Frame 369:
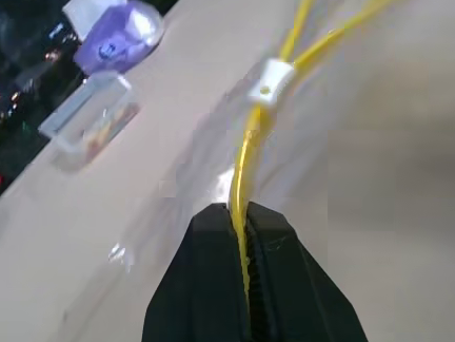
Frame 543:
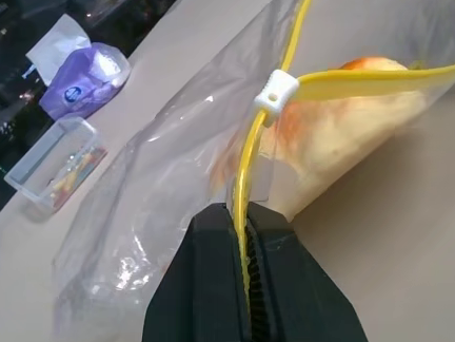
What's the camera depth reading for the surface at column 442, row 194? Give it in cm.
Roughly 14.9 centimeters.

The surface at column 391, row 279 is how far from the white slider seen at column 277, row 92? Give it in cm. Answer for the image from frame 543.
About 8.2 centimeters, straight-line.

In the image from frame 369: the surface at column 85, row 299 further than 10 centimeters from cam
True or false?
true

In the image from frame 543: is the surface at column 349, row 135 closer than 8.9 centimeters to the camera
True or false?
false

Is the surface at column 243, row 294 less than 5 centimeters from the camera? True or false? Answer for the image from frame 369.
false

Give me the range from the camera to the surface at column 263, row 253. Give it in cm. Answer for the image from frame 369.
That's 7.3 centimeters.

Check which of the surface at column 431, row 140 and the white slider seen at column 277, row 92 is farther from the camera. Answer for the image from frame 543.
That would be the surface at column 431, row 140.

